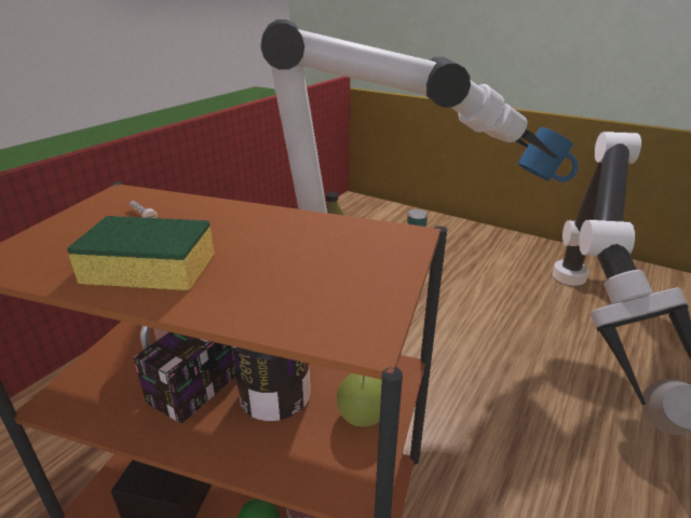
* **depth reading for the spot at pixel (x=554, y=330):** 1.07m.
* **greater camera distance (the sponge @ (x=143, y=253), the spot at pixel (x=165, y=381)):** The spot at pixel (x=165, y=381).
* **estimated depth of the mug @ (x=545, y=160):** 0.90m.
